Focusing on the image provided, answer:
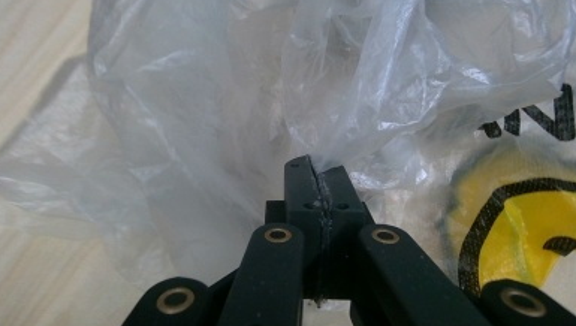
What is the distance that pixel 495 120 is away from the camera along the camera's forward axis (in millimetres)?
165

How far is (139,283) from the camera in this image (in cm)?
13.6

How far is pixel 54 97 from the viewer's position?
0.542 feet

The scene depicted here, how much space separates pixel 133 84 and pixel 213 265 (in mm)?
101

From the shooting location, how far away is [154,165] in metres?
0.143

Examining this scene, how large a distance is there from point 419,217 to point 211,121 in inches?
4.18

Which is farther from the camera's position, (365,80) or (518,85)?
(518,85)

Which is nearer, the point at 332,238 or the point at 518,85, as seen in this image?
the point at 332,238

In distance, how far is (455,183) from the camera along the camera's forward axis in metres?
0.148

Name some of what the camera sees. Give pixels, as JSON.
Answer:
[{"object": "film", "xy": [265, 111]}]

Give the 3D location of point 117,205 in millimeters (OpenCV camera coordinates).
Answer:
(-72, 18, 136)

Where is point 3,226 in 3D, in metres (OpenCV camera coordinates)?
(-0.127, 0.028, 0.142)

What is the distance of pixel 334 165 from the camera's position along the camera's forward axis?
0.369 ft

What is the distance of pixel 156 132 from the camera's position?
15.2 centimetres

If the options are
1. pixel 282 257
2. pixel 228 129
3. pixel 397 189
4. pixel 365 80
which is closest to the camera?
pixel 282 257

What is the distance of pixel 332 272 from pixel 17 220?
147 millimetres

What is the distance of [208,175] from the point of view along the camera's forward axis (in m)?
0.145

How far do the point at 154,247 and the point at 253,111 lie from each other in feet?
0.237
